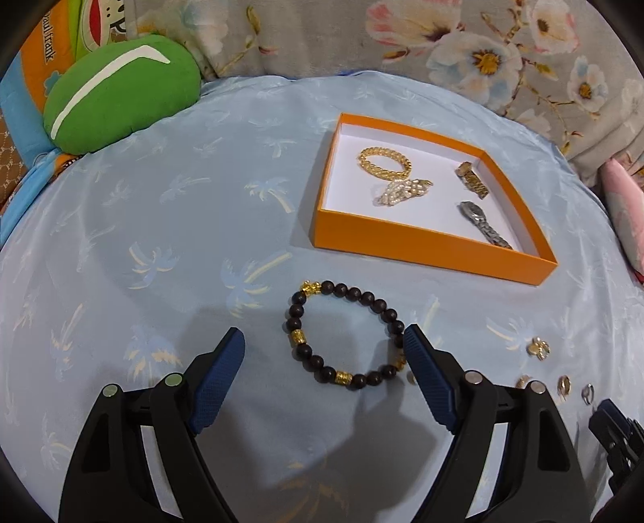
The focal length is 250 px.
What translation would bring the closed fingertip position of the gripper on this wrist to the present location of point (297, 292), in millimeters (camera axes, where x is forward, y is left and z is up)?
(6, 13, 18)

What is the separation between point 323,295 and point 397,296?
46mm

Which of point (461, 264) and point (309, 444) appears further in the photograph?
point (461, 264)

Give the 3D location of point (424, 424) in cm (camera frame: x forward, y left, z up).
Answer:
(9.8, -5.2, -8.3)

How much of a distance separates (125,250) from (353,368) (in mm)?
183

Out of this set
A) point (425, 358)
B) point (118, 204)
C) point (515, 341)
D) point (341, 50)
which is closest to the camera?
point (425, 358)

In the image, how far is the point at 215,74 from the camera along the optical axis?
15.62 inches

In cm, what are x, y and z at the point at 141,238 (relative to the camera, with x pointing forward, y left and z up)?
(15.7, 14.2, 1.8)

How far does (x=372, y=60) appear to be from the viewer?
37.4cm

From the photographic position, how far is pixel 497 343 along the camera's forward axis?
12.8 centimetres

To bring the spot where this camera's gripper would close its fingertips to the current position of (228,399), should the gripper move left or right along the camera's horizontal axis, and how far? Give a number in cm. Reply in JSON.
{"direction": "left", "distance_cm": 4.5}

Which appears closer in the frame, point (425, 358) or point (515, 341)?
point (425, 358)

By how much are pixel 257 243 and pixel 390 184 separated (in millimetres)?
129

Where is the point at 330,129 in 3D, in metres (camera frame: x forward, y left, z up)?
(0.296, -0.011, 0.175)

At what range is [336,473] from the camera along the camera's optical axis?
0.082 metres

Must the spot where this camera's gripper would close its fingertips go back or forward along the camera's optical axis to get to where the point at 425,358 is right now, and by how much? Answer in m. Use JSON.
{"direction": "back", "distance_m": 0.044}

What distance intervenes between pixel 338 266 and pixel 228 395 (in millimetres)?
101

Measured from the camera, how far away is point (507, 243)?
179 millimetres

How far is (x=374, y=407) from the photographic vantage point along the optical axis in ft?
0.342

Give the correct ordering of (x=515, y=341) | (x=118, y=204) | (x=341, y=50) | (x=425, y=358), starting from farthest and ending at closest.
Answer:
(x=341, y=50), (x=118, y=204), (x=515, y=341), (x=425, y=358)

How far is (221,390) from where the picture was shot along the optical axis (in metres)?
0.082

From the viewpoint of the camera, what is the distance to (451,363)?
7.9 centimetres

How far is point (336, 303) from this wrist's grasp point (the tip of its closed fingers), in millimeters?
17

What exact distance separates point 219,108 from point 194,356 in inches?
14.80

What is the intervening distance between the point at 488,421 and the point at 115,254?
0.235 meters

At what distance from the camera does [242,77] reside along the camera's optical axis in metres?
0.398

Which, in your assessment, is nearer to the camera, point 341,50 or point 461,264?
point 461,264
